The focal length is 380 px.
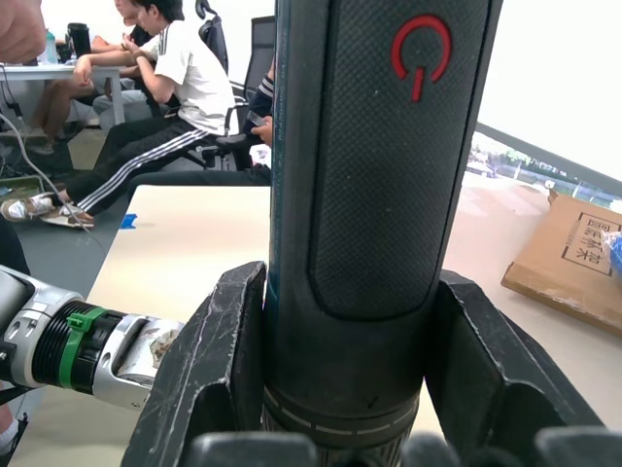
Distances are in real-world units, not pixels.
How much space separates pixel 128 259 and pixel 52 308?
0.711ft

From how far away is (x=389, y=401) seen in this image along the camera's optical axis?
0.253 feet

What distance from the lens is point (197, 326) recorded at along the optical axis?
66 millimetres

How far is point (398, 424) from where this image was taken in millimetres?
82

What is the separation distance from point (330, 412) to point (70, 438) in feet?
0.938

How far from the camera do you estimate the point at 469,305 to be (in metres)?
0.070

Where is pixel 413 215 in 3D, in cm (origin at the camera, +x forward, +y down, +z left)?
(6.3, -0.2, -1.6)

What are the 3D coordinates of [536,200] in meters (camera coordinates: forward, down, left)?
(0.770, -0.051, -0.446)

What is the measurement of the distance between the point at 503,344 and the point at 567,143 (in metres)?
0.991

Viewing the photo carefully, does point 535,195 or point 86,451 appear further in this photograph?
point 535,195

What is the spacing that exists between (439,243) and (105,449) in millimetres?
302

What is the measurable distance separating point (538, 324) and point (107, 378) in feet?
1.391

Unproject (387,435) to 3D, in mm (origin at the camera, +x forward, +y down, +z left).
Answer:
(81, 45, -15)

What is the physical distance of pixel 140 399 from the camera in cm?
22.8

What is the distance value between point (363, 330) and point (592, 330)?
476 millimetres

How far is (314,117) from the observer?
2.30 inches

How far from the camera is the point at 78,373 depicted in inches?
8.92

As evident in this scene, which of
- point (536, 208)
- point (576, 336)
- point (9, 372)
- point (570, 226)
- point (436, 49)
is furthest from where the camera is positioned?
point (536, 208)

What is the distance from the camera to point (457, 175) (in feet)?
0.210

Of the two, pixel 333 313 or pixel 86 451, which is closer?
pixel 333 313

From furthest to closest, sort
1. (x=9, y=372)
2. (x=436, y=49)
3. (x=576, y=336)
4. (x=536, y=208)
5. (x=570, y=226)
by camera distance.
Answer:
(x=536, y=208)
(x=570, y=226)
(x=576, y=336)
(x=9, y=372)
(x=436, y=49)

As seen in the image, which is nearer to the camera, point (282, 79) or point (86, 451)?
point (282, 79)

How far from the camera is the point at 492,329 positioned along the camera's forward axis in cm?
6.5
